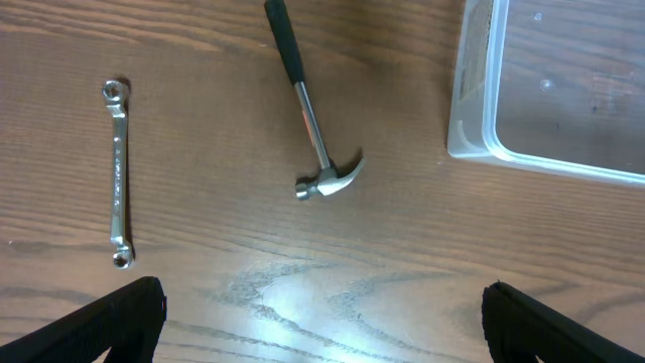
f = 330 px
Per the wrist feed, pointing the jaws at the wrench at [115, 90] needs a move up.
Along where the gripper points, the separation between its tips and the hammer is 7 in.
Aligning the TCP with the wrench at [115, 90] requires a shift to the left.
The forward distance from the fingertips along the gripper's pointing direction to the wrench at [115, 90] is 9 in.
